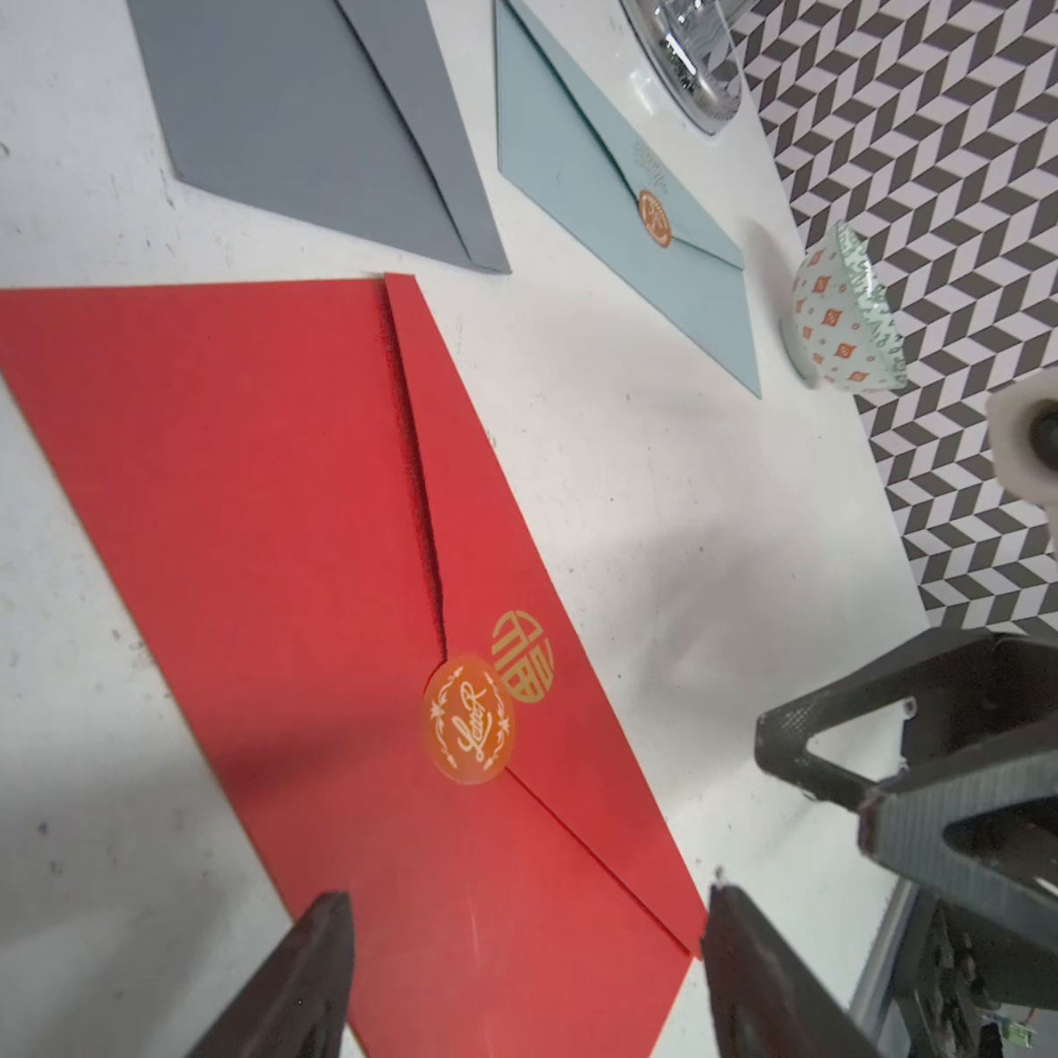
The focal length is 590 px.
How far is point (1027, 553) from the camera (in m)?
0.531
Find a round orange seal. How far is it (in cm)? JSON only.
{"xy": [464, 708], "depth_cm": 15.9}
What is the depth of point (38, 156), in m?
0.121
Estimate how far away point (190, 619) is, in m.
0.118
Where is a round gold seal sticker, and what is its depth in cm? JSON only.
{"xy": [654, 215], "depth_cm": 32.9}
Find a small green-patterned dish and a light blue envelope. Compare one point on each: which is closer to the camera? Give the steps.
Small green-patterned dish: pixel (837, 330), depth ≈ 40.0 cm
Light blue envelope: pixel (571, 152), depth ≈ 28.3 cm
Comparison: 28.3 < 40.0
Answer: light blue envelope
